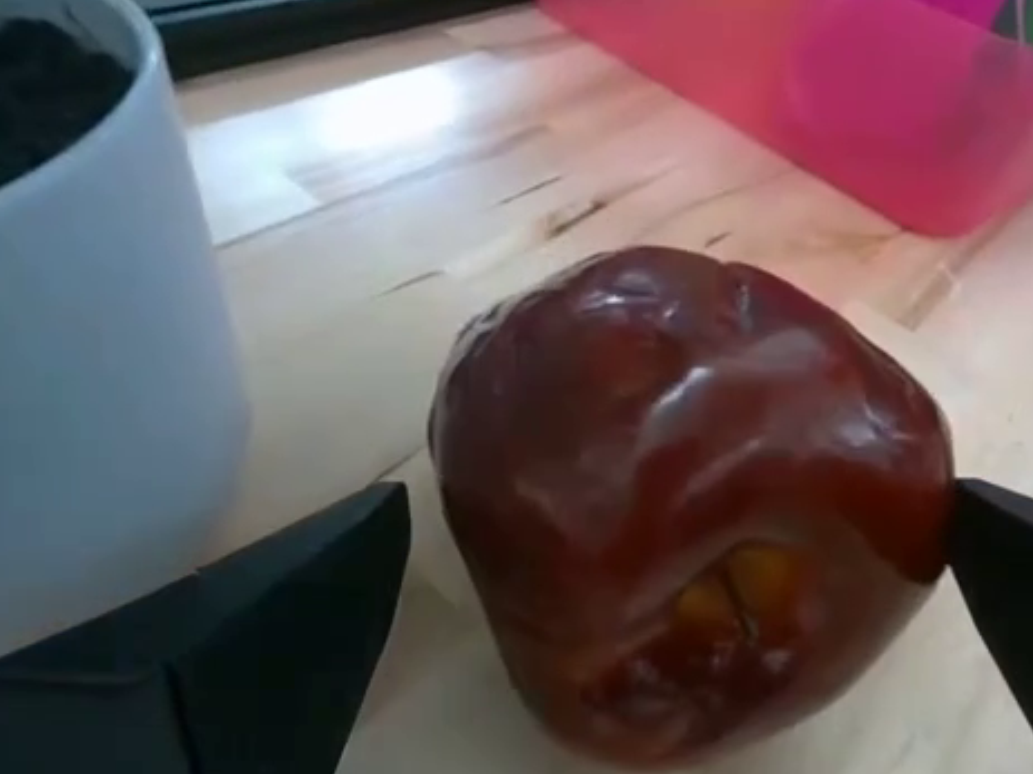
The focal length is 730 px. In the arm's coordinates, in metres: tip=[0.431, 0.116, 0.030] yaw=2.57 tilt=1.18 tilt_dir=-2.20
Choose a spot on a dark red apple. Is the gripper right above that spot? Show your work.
Dark red apple: at (697, 500)
Going straight down, the gripper lands at: (687, 509)
Gap right in the image ≈ -0.005 m
Gap up in the image ≈ -0.016 m
Image right, in the arm's axes = (cos(yaw), sin(yaw)) = (cos(2.57), sin(2.57)) = (-0.841, 0.541)
Image up, in the arm's axes = (-sin(yaw), cos(yaw)) = (-0.541, -0.841)
Move = gap right × image right + gap up × image up = -0.005 × (-0.841, 0.541) + (-0.016) × (-0.541, -0.841) = (0.013, 0.011) m
New position = tip + move = (0.431, 0.116) + (0.013, 0.011) = (0.444, 0.127) m
Distance to move = √(0.013² + 0.011²) = 0.017 m
Lined up (within 0.02 m)? 0.017 < 0.02, so yes
